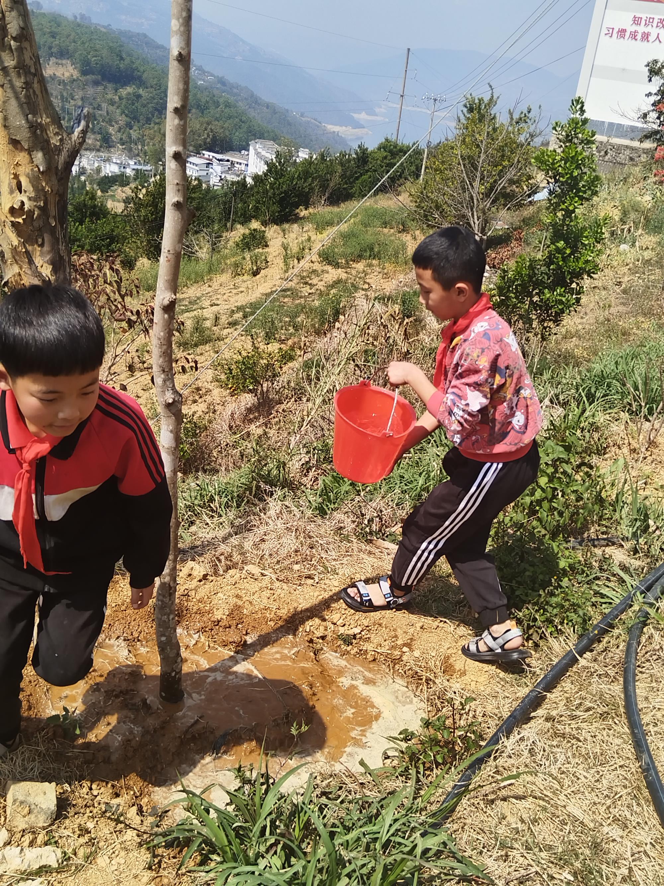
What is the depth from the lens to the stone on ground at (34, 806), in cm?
172.9
